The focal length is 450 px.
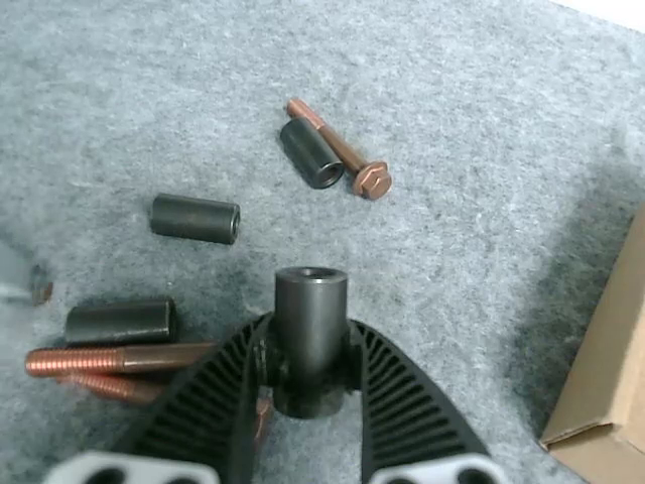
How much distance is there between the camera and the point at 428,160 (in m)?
0.24

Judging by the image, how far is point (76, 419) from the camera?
14.9cm

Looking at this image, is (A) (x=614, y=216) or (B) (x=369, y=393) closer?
(B) (x=369, y=393)

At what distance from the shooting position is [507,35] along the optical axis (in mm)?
315

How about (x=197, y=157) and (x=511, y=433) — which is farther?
(x=197, y=157)

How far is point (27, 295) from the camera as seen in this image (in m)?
0.16

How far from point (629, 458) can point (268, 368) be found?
11.1cm

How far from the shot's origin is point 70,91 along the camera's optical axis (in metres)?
0.23

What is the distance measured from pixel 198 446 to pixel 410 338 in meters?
0.11

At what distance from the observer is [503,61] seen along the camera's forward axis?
29.6 cm

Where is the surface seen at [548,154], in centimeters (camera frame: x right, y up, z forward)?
(11.9, 4.9, 25.2)

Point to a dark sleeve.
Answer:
[310, 334]

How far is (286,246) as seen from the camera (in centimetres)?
19.6

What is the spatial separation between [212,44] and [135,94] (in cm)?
5.8

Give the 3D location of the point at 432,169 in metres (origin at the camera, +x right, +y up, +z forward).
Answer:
(0.051, 0.037, 0.234)

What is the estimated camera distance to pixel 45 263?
0.583ft

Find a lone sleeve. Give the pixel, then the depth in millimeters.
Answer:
(197,218), 183 millimeters

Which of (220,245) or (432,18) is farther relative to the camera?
(432,18)

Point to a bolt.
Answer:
(338, 150)

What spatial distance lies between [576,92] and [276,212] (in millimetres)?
214
